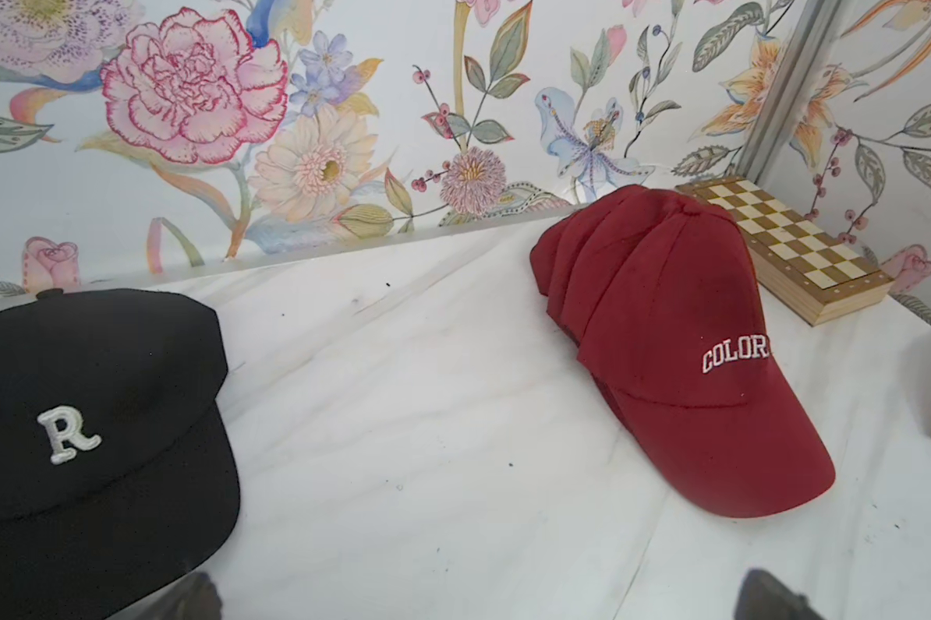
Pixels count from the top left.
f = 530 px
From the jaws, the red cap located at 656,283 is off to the right as seen in the photo.
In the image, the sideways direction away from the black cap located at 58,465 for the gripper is right.
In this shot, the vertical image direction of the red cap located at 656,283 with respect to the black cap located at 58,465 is up.
